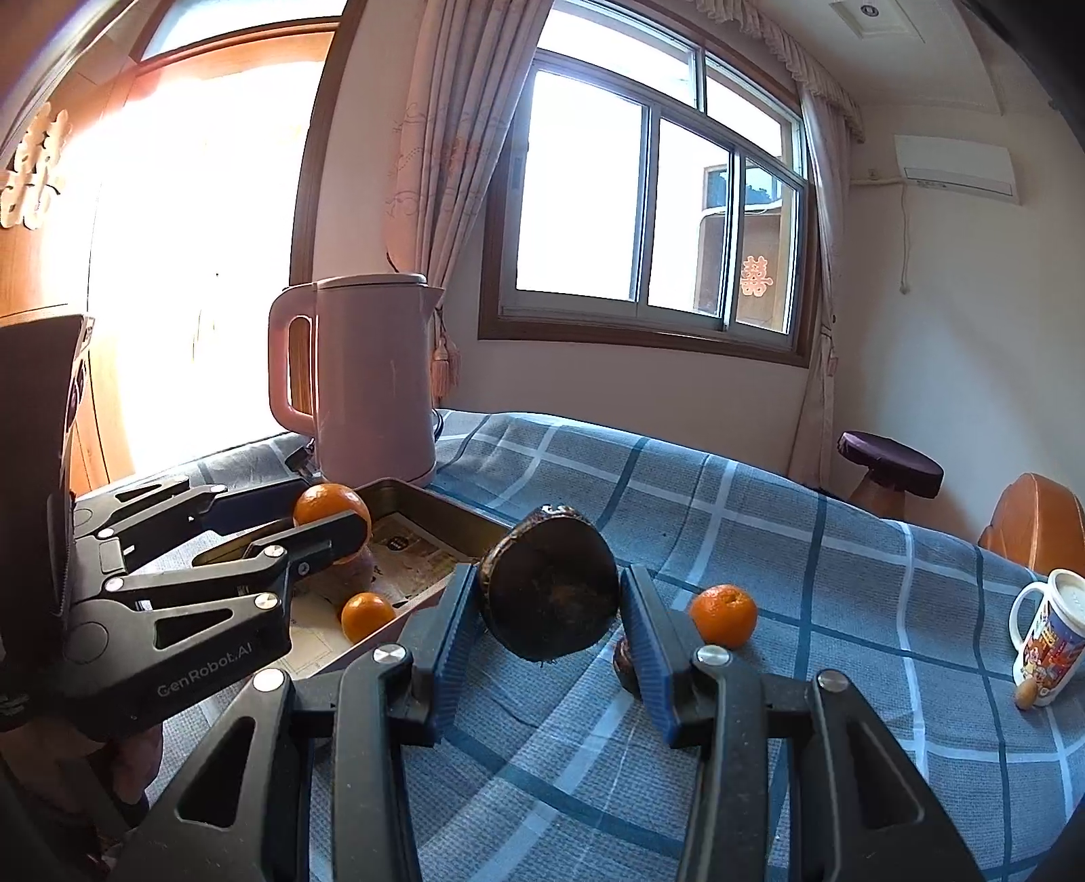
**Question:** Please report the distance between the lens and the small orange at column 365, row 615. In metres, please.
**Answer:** About 0.212 m from the camera.

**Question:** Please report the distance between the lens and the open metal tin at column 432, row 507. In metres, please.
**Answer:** About 0.332 m from the camera.

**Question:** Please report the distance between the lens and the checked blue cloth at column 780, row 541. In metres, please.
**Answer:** About 0.341 m from the camera.

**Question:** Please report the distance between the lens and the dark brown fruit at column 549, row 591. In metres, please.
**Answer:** About 0.108 m from the camera.

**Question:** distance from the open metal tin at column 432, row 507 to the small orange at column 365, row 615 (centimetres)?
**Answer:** Best guess: 13.1 cm.

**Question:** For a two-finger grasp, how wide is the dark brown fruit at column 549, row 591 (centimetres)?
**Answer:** roughly 4.1 cm

